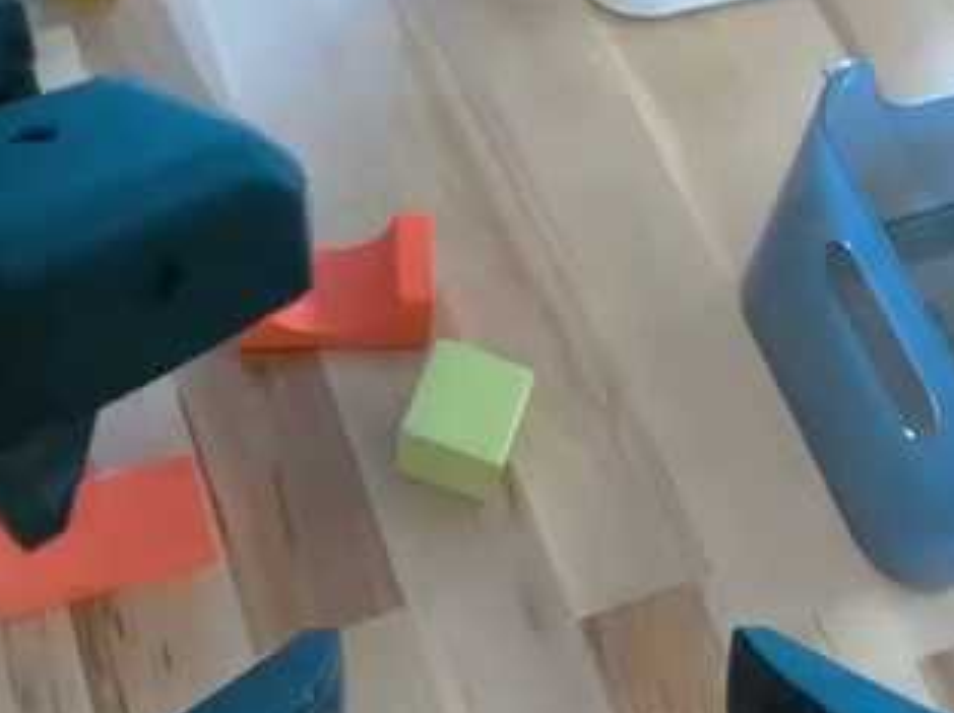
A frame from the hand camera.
Q1. the green cube how wide
A1. 3.1 centimeters

